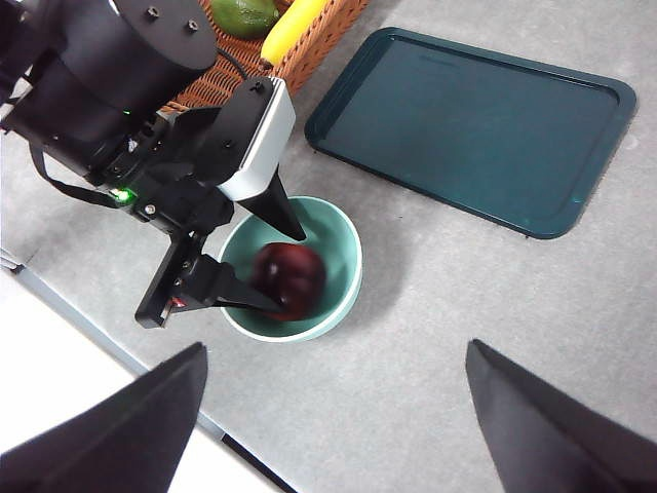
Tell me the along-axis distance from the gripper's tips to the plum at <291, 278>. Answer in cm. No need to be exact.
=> 21 centimetres
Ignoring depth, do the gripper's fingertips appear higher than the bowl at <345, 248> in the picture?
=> No
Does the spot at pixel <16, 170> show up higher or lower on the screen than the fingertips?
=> Higher
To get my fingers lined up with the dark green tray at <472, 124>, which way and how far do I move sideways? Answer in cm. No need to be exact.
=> Right by 12 centimetres
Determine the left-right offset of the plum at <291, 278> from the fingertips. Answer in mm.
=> Left by 34 millimetres
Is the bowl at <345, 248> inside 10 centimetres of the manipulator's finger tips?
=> No
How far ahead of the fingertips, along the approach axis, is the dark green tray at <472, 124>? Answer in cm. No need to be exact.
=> 33 centimetres
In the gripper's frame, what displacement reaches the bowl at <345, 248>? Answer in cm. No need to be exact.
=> Right by 1 centimetre; down by 6 centimetres; forward by 24 centimetres
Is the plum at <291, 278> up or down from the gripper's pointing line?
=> Down
